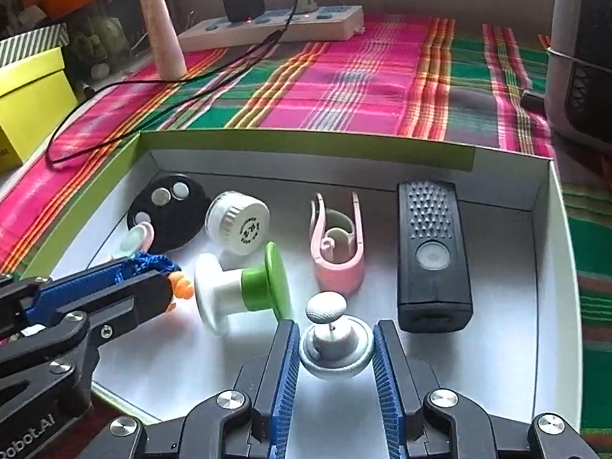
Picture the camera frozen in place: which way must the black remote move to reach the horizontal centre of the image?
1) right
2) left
2
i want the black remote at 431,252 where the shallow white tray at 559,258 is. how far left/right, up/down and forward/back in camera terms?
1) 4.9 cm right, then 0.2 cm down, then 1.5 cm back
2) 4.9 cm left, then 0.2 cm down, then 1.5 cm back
1
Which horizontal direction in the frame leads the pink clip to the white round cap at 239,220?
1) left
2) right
1
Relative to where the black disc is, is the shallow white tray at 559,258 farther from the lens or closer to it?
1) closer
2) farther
1
